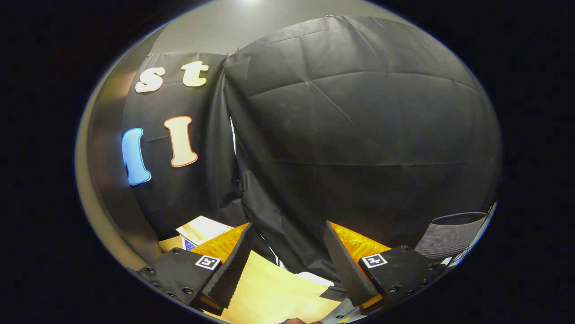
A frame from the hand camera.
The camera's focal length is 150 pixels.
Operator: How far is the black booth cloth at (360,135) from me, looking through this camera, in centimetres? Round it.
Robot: 43 centimetres
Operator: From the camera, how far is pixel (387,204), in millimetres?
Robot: 430 millimetres
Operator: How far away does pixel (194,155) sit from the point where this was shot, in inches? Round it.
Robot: 27 inches
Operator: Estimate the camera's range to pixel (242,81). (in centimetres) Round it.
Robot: 65 centimetres
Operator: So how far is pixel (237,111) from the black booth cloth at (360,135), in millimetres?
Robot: 658 millimetres
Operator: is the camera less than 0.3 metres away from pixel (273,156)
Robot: no
